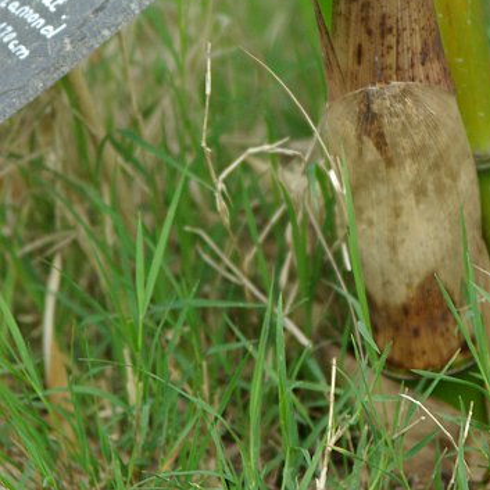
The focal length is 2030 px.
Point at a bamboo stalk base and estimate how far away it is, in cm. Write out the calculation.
Position in the image: (414, 220)
Opposite edges: (389, 83), (444, 367)
Size in the image = √((444 - 389)² + (367 - 83)²) = 289 px
Actual size ≈ 11.4 cm
Depth = focal length × actual size / size in the image = 2030 × 11.4 / 289 = 80.1 cm
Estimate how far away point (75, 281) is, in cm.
93.0
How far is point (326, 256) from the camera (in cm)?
91.3
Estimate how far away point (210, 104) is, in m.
0.99
